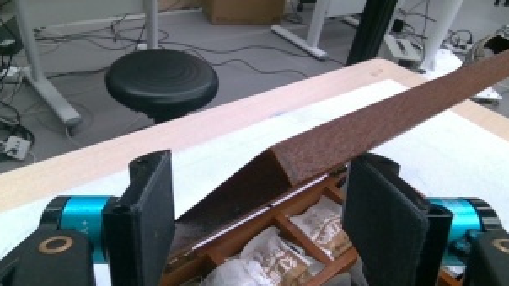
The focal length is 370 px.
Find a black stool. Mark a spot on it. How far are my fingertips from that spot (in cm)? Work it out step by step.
Where the fingertips would meet: at (258, 199), depth ≈ 11.4 cm
Black stool: at (160, 81), depth ≈ 98.9 cm
Ahead = object depth - fingertip depth = 98.9 - 11.4 = 87.5 cm
Right of the fingertips ≈ -19.0 cm
Down from the fingertips ≈ -26.1 cm
Distance = √(ahead² + right² + down²) = √(87.5² + (-19.0)² + (-26.1)²) = 93.3 cm
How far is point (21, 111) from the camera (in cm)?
159.2
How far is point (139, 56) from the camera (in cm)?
108.5
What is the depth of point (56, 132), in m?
1.520
